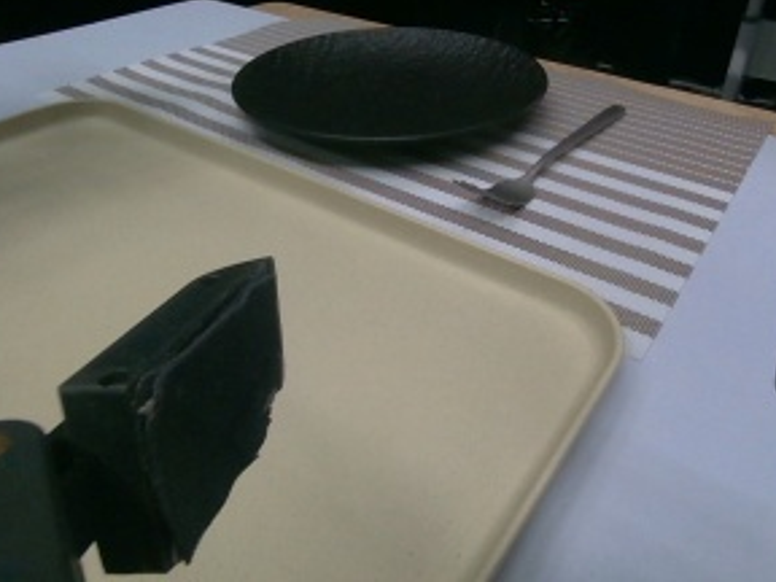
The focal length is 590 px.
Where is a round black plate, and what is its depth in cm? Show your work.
Pixel: (386, 84)
Edges: (233, 84), (545, 84)
Size in the image = 545 - 233 = 312 px
Physical size ≈ 20.4 cm
Depth = focal length · physical size / size in the image = 590 · 20.4 / 312 = 38.6 cm
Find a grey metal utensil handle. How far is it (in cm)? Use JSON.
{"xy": [612, 114], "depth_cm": 39.8}
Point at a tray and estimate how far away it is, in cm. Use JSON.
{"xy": [76, 206], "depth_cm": 29.4}
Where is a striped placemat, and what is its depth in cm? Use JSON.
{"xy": [615, 224], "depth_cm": 29.6}
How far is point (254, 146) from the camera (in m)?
0.356
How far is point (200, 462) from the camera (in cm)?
6.8
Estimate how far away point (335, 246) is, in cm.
27.1
